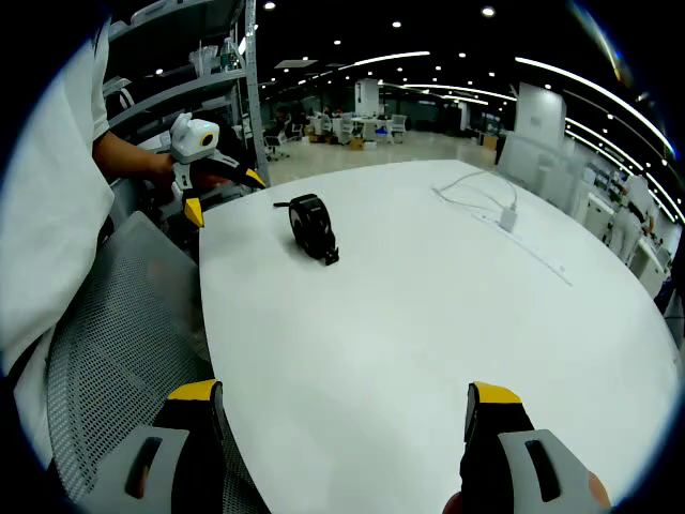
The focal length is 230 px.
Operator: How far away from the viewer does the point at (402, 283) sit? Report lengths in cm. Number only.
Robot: 30.5
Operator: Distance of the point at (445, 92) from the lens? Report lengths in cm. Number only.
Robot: 385.8
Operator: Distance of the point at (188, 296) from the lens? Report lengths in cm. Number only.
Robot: 30.4
